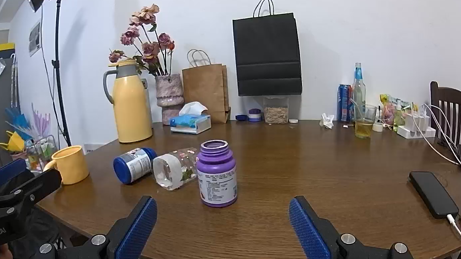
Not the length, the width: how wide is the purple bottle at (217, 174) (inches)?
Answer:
I'd say 2.4in.
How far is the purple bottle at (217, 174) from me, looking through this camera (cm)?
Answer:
Around 29.7cm.
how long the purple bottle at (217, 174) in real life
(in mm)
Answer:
Around 108mm long.
